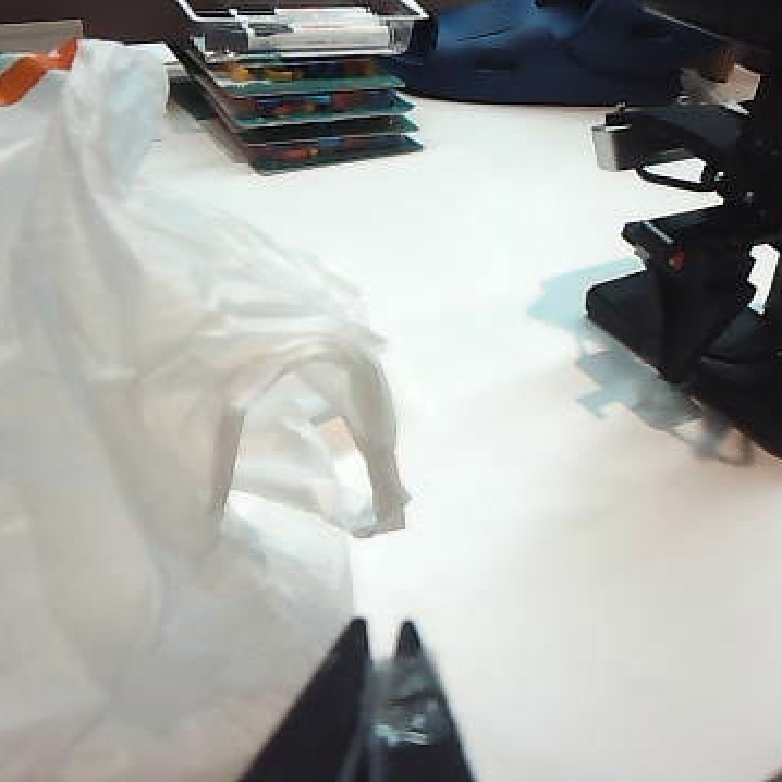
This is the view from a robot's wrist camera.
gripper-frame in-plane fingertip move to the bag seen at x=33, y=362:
Left: 10 centimeters; down: 6 centimeters
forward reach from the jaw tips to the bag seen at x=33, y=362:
14 centimeters
